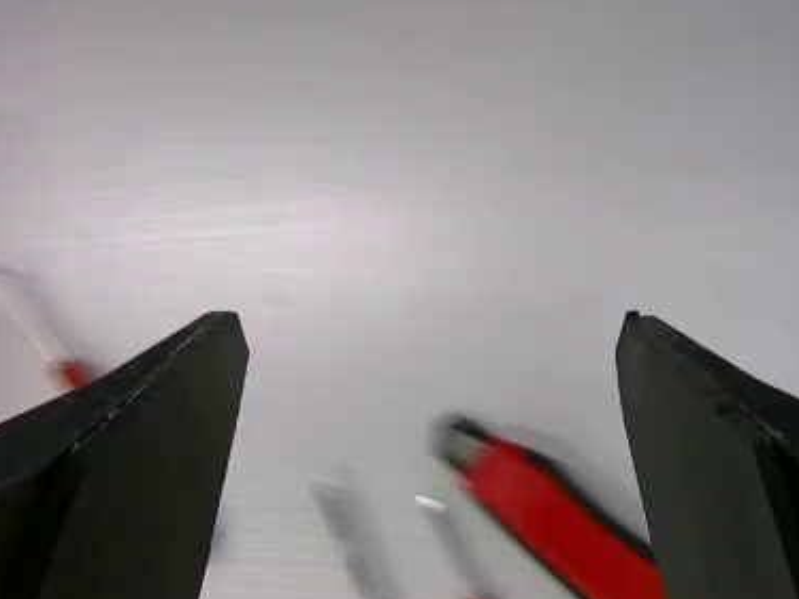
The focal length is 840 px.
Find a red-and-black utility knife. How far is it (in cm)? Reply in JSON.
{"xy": [586, 548], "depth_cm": 30.7}
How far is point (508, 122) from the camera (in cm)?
36.5
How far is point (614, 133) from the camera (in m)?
0.35
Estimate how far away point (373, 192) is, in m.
0.37
